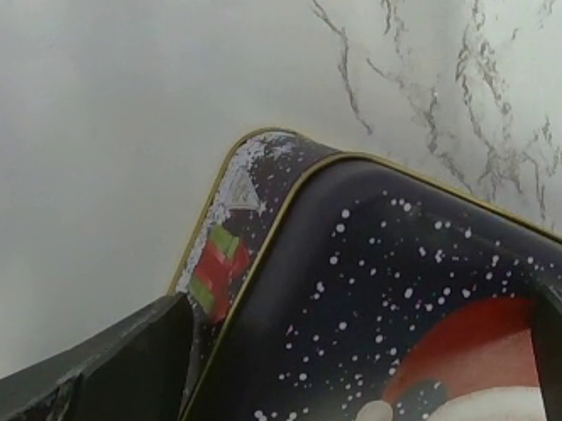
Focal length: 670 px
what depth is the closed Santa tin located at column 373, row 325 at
Along the camera's viewing axis, the closed Santa tin located at column 373, row 325 is 129 mm out.
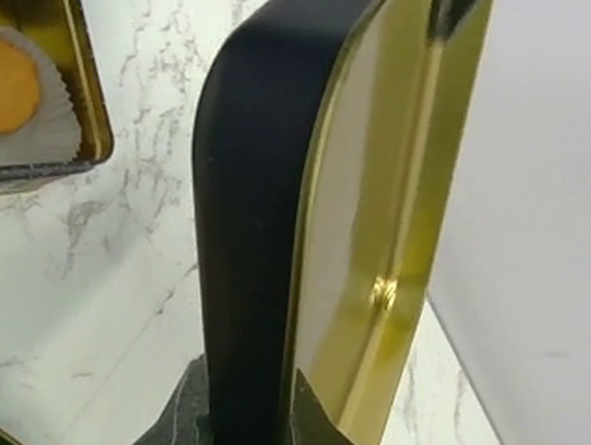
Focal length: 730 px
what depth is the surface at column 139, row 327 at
Along the camera's viewing axis, the surface at column 139, row 327 is 399 mm out.
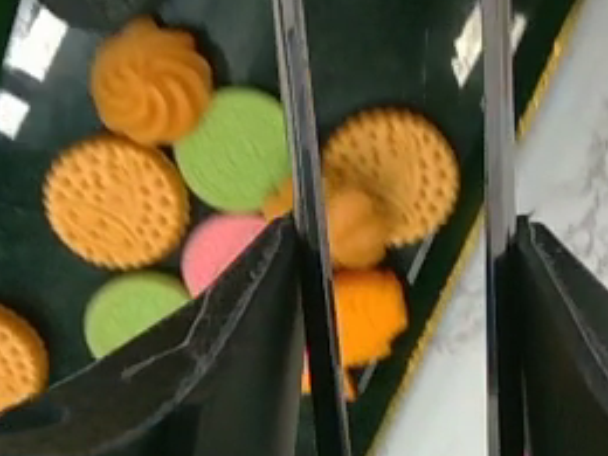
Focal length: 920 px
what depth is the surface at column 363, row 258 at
Along the camera's viewing axis, the surface at column 363, row 258 is 316 mm out.
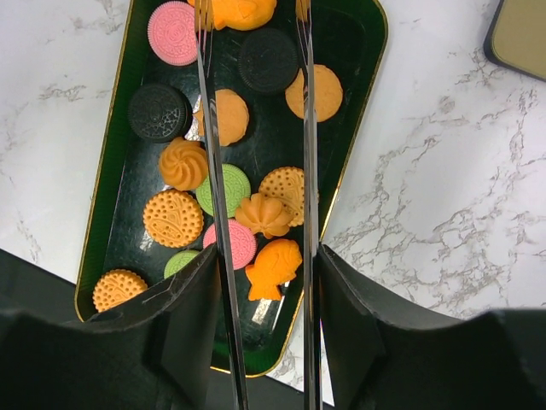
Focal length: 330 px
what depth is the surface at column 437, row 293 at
Along the camera's viewing axis, the surface at column 437, row 293 is 289 mm out.
